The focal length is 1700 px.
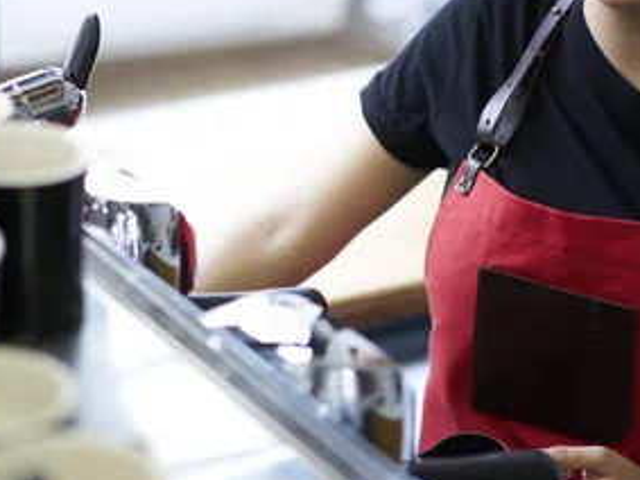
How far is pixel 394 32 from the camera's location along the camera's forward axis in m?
3.94

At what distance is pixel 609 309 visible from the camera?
5.51 feet

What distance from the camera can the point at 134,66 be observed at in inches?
144

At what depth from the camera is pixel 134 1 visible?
3551 mm

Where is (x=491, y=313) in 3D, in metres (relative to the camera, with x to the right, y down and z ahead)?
(0.18, 0.08, 1.75)

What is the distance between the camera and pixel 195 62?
3.77 metres

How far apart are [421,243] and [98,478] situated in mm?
2202

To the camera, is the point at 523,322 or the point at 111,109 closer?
the point at 523,322

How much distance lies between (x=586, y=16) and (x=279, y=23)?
211 centimetres

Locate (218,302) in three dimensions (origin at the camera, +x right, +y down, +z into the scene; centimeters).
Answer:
(-8, 5, 129)

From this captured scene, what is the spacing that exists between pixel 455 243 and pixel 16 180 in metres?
0.85

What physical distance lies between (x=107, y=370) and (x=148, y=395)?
1.3 inches

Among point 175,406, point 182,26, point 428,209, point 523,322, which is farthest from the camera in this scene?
point 182,26

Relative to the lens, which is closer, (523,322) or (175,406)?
(175,406)

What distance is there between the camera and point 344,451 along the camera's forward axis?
1.02 m

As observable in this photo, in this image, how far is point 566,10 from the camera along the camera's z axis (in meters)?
1.82

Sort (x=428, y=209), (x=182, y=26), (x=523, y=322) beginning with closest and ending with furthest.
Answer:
(x=523, y=322), (x=428, y=209), (x=182, y=26)

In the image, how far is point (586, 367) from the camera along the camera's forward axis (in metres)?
1.70

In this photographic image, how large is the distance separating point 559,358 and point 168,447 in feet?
2.56

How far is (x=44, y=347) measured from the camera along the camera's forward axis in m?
1.07

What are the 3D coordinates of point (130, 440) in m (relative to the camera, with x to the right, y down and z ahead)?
(-0.11, 0.12, 1.01)

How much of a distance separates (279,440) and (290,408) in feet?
0.08
